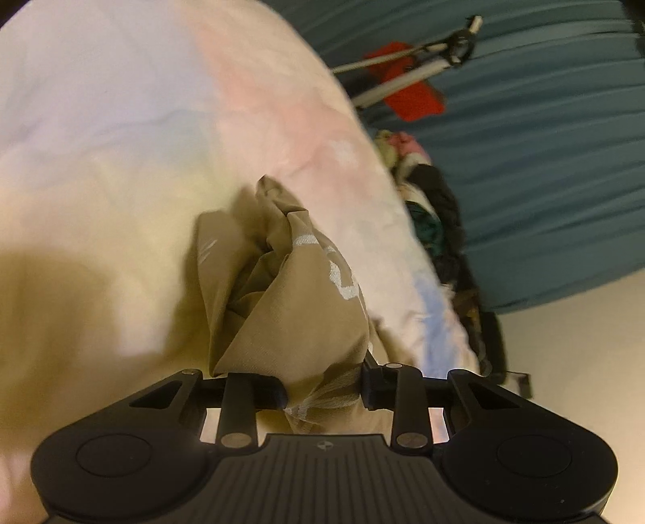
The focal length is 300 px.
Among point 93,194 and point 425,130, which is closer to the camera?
point 93,194

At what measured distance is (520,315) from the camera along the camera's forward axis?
6.537 feet

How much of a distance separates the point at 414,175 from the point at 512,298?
1425mm

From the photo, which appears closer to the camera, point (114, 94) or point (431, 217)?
point (114, 94)

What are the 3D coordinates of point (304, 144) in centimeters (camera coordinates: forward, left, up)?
(34.2, 3.2, 16.3)

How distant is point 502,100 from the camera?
119.4cm

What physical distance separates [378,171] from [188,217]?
0.428 m

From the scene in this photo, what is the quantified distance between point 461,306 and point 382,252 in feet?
4.298

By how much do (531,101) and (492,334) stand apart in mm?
1526

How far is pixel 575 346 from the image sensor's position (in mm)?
1487

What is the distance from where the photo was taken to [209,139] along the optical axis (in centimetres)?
22.0

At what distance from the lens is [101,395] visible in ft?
0.371

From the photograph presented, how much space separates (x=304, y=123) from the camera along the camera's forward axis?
35.3 centimetres

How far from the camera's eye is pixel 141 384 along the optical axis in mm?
134

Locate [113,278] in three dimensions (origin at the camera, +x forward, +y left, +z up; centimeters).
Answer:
(13.6, 12.3, -0.1)

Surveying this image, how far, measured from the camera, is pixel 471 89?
1216mm

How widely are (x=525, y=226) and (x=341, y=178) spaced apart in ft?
5.691

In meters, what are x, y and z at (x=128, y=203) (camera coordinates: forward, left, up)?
(0.152, 0.127, 0.046)

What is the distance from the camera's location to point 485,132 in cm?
134.1

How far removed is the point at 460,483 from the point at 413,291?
526mm

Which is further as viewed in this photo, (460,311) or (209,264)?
(460,311)

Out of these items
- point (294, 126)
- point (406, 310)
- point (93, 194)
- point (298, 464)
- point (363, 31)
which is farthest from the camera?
point (363, 31)

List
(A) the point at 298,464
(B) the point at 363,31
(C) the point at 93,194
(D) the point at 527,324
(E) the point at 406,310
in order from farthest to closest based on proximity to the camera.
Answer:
(D) the point at 527,324
(B) the point at 363,31
(E) the point at 406,310
(C) the point at 93,194
(A) the point at 298,464
